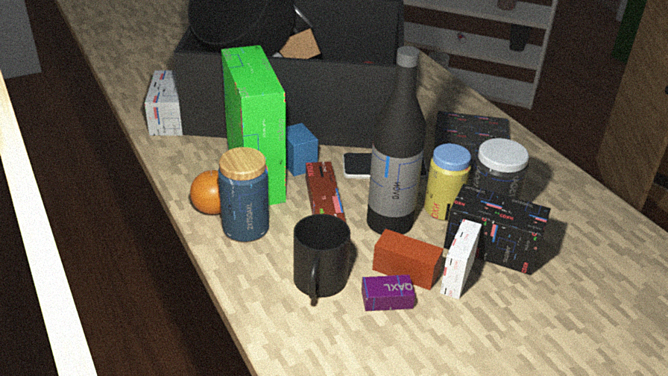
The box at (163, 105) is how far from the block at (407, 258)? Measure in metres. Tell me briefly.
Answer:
Around 0.555 metres.
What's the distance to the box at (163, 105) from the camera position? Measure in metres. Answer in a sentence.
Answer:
It's 1.259 metres away.
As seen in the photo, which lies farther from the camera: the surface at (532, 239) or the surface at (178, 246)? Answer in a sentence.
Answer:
The surface at (178, 246) sits farther back.
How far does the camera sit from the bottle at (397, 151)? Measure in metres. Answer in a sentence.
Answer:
Its depth is about 0.995 metres.
